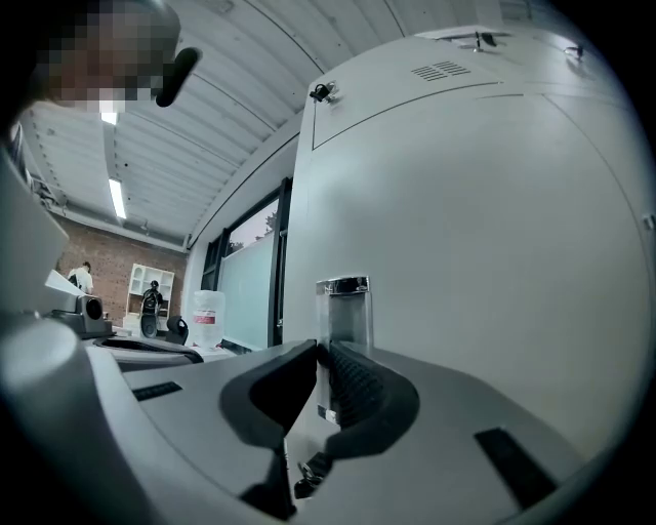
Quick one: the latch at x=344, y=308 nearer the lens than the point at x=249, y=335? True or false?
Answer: True
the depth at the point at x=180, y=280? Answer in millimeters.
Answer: 2967 millimeters
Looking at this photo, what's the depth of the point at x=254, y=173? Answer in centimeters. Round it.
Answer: 152 centimeters
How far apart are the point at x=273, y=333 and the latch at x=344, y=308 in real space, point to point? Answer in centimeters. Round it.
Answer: 120 centimeters
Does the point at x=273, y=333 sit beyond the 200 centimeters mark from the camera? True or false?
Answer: False
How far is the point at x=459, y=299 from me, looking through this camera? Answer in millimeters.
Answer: 66 millimeters
